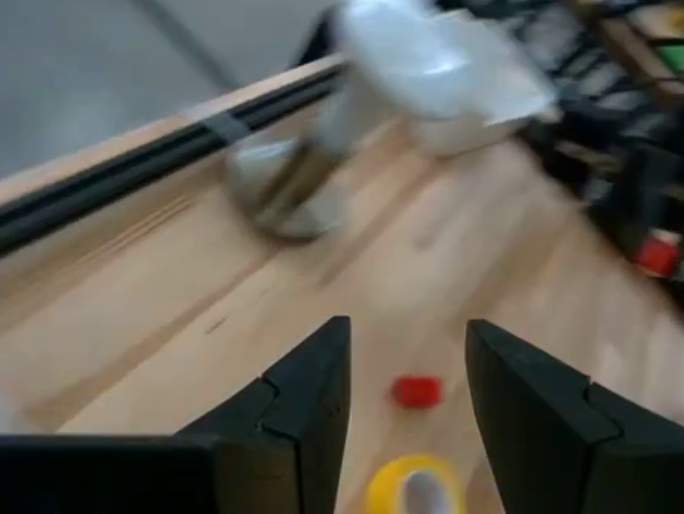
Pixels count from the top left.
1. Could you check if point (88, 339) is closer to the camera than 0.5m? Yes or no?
Yes.
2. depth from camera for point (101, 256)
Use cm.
Its depth is about 30.7cm.
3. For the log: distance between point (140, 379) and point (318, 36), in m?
The distance is about 0.442m.
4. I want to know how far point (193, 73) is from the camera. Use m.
1.664m, roughly.
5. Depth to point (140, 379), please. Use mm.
About 281mm from the camera.
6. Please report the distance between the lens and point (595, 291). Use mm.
That's 579mm.
